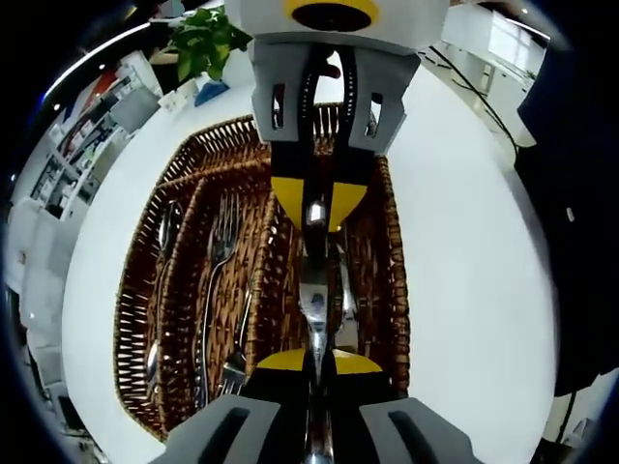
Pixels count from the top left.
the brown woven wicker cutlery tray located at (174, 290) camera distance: 0.13 meters.
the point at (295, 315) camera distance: 0.15 meters.
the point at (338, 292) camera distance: 0.15 meters.
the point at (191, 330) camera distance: 0.14 meters.
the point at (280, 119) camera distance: 0.09 meters.
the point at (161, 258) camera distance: 0.18 meters.
